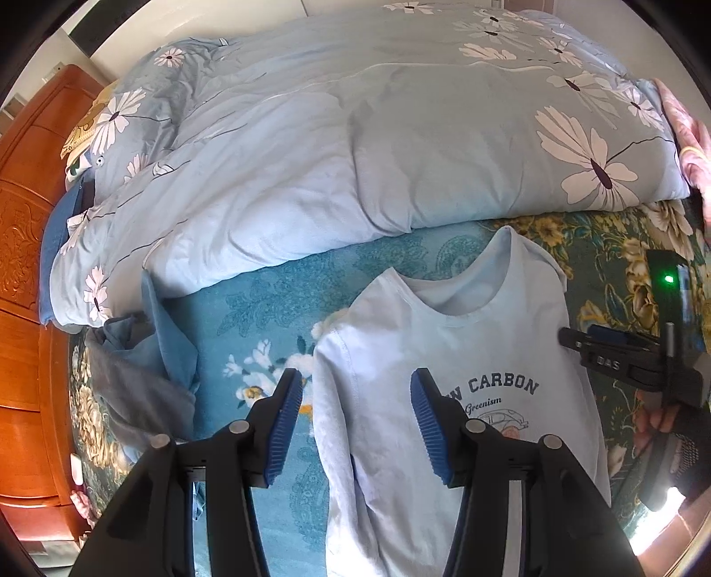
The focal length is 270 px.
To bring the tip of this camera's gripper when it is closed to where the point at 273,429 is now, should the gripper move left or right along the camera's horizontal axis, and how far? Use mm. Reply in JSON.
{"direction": "left", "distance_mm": 26}

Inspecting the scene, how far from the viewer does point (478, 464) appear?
61mm

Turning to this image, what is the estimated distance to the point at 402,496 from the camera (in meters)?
0.21

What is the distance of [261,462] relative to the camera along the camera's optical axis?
68 mm

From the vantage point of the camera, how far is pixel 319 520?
0.25 meters

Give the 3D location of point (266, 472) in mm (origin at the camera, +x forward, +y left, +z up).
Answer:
(67, 26, -50)

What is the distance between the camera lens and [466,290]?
0.802 ft

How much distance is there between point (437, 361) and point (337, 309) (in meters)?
0.13

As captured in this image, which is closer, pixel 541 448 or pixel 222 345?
pixel 541 448

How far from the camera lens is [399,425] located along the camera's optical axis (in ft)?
0.76

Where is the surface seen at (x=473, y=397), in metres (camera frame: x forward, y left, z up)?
(0.218, -0.108, -0.085)

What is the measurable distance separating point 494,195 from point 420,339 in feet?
0.58

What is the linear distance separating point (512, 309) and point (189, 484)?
10.18 inches

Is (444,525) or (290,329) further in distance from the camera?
(290,329)

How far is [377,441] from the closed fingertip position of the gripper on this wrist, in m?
0.14

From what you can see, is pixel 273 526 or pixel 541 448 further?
pixel 273 526

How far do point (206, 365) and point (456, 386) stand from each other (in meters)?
0.32

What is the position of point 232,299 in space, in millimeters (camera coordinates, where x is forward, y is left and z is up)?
(354, 168, 4)

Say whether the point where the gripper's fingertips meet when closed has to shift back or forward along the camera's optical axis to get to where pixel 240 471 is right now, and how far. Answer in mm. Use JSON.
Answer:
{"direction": "back", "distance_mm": 69}

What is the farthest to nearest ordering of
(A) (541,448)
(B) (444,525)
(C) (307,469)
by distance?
(C) (307,469), (B) (444,525), (A) (541,448)

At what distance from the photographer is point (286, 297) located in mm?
337

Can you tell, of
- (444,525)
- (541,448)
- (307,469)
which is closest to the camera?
(541,448)

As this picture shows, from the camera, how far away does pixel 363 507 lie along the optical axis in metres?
0.22

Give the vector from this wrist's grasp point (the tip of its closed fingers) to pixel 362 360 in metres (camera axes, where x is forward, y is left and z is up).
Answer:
(0.119, -0.009, -0.019)

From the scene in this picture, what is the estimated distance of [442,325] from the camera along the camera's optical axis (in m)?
0.24

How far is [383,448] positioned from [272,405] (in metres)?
0.18

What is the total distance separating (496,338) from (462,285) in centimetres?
6.0
